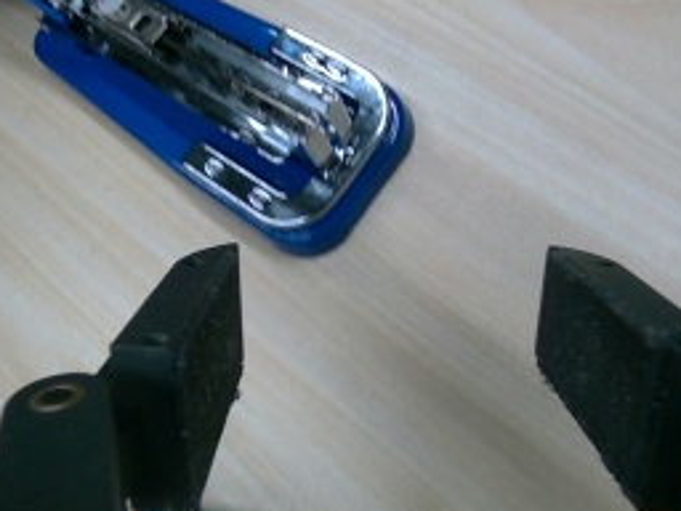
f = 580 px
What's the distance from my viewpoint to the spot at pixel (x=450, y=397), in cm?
Roughly 15.5 cm.
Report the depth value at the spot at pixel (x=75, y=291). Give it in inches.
Roughly 7.3 in.
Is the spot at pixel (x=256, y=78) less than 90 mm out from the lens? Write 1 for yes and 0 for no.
0
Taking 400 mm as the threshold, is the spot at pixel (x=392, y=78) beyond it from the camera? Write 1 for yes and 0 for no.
0
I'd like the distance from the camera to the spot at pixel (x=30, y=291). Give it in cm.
Roughly 18.9 cm.
